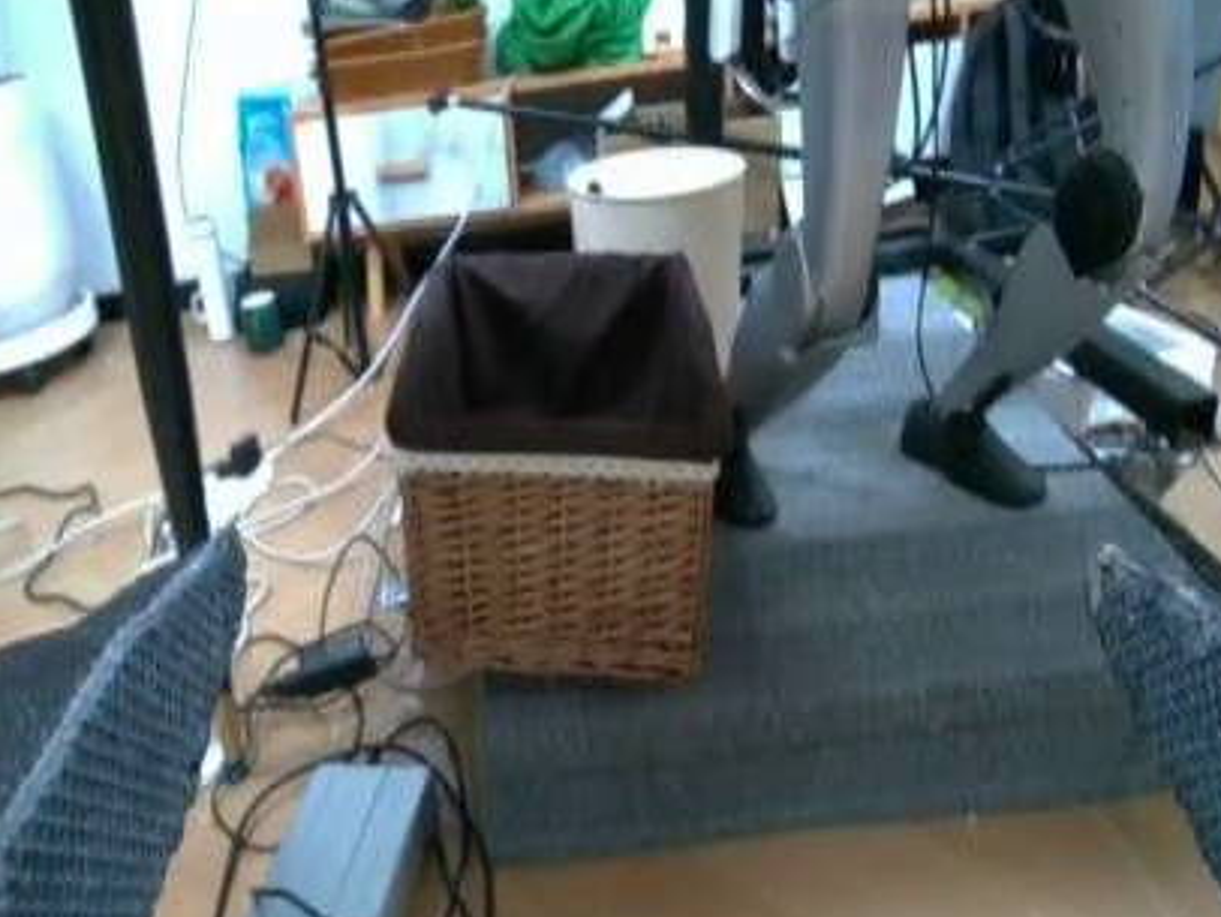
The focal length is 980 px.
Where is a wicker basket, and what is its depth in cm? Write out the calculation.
Pixel: (551, 560)
Opposite edges: (407, 558), (708, 574)
Apparent size = √((708 − 407)² + (574 − 558)²) = 301 px
True size ≈ 29.2 cm
Distance = focal length × true size ÷ apparent size = 980 × 29.2 ÷ 301 = 95.1 cm
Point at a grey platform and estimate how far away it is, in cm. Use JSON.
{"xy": [906, 662], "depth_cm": 98.1}
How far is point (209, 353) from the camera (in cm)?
234.8
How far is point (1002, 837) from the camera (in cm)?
95.5
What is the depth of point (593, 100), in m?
2.206
